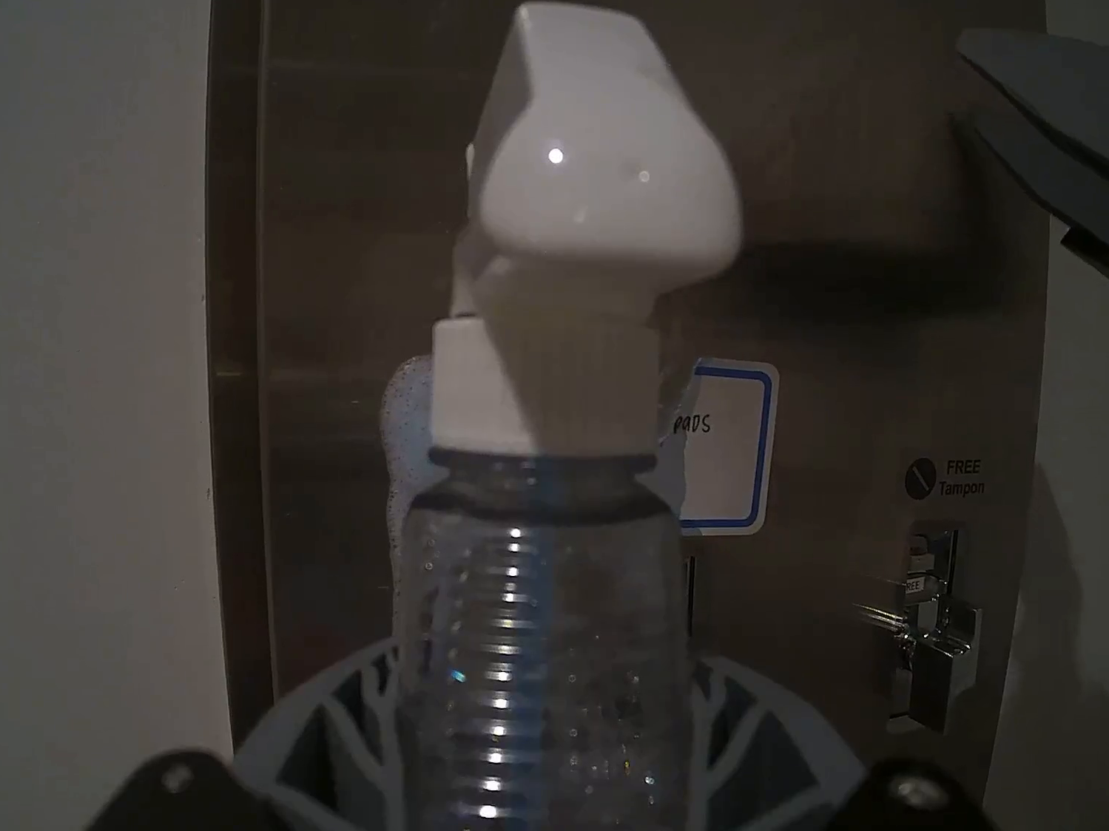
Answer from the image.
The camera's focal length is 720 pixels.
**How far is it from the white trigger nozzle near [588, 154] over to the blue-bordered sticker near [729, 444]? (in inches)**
About 6.7 in.

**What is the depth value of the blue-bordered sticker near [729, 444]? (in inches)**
About 9.4 in.

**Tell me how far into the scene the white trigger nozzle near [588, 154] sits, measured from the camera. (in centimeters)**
About 8.1 cm.

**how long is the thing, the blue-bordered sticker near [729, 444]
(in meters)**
About 0.059 m.

